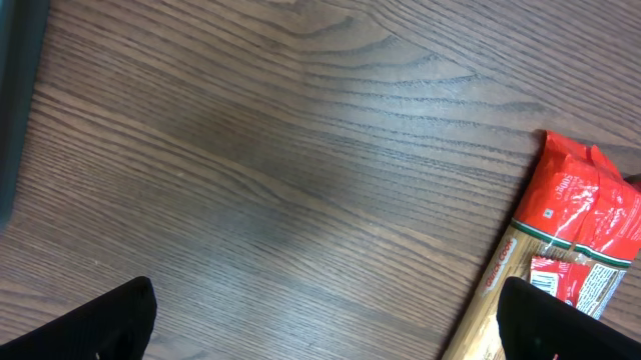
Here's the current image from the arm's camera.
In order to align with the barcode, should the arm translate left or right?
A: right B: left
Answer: A
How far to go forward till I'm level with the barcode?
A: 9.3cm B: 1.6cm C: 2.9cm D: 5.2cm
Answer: A
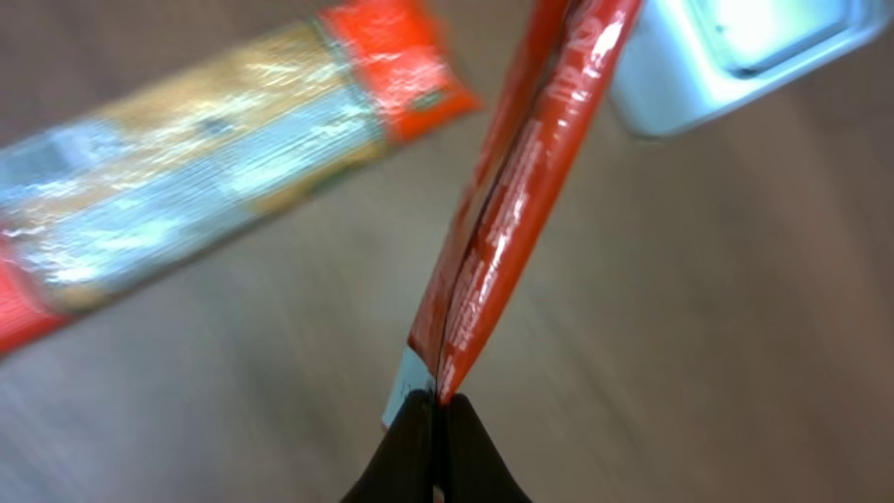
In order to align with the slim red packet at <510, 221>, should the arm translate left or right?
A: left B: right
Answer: B
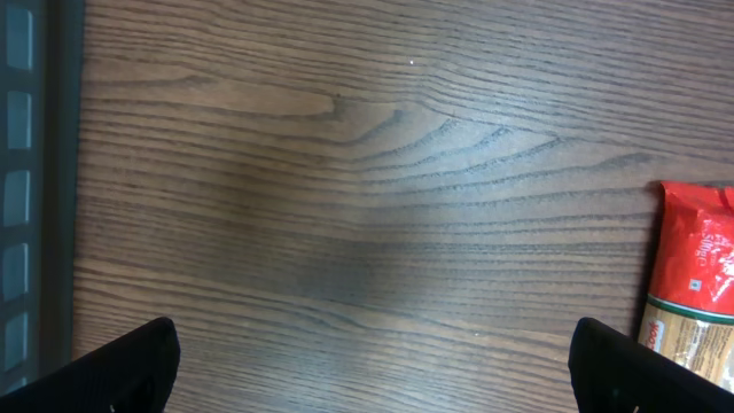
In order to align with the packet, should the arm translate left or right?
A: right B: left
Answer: A
